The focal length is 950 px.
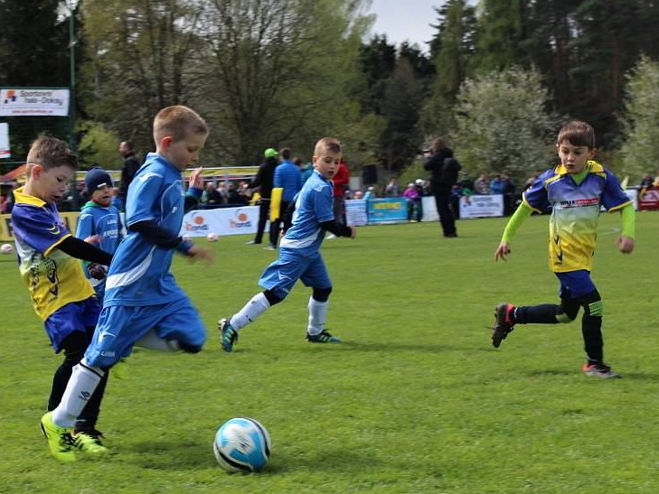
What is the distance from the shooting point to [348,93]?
186 feet

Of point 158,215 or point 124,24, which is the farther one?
point 124,24

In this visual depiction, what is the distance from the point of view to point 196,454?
16.1 feet

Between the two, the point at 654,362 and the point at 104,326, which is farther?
the point at 654,362

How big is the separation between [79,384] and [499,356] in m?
3.68

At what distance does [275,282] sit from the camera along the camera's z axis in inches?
315

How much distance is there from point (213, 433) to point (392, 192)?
108ft

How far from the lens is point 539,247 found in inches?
693

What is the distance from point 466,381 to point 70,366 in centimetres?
270

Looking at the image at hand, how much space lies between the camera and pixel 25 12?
38658mm

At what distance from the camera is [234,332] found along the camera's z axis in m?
7.88

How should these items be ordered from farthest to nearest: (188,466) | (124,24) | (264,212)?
(124,24)
(264,212)
(188,466)

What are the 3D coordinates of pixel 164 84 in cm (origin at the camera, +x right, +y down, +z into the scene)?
(-792, -783, 4559)

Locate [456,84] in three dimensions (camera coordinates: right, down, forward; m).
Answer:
(9.84, -12.56, 73.20)

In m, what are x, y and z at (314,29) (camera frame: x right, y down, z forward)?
(-0.75, -10.56, 45.94)

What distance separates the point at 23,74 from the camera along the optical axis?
3879 cm

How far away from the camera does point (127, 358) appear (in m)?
7.56

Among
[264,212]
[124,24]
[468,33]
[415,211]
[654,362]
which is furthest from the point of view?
[468,33]

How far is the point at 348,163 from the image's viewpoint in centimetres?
5265

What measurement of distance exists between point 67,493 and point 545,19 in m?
66.9

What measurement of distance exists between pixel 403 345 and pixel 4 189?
19.7 m

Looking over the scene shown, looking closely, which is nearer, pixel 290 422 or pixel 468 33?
pixel 290 422

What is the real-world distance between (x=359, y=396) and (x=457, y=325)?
3.00 meters
